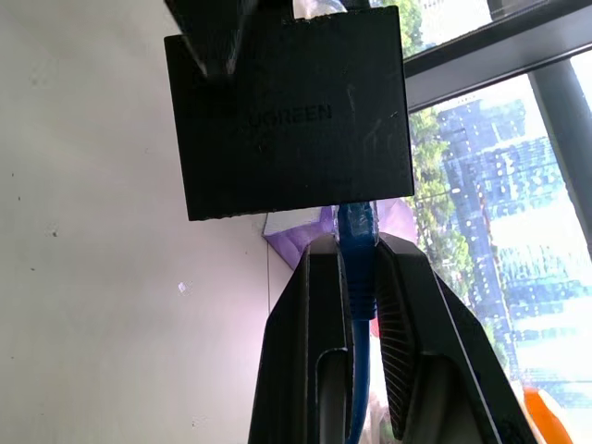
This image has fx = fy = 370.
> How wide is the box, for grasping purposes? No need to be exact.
approximately 2 inches
